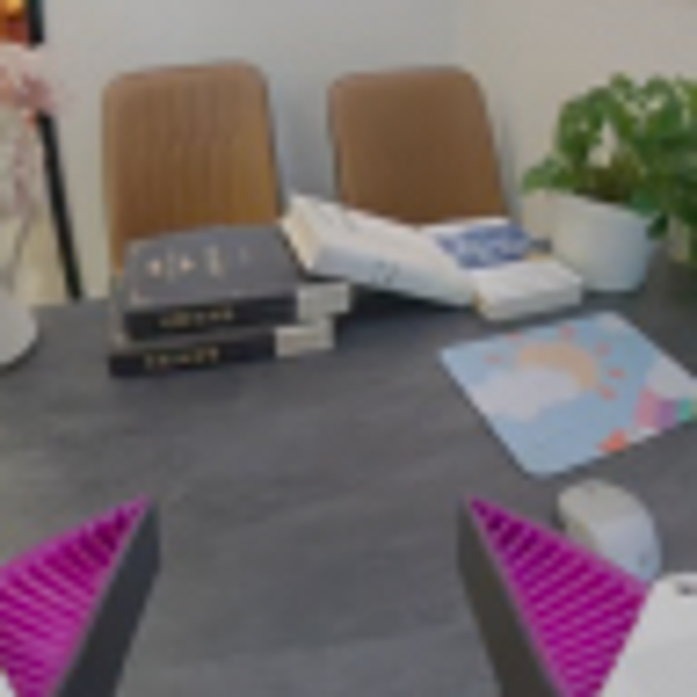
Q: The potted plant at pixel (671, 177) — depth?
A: It's 0.646m away.
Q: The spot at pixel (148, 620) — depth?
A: It's 0.406m away.
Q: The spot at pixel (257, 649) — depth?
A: It's 0.394m away.
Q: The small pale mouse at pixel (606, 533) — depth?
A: It's 0.430m away.
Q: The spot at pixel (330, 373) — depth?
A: It's 0.650m away.
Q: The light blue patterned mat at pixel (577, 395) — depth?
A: It's 0.618m away.
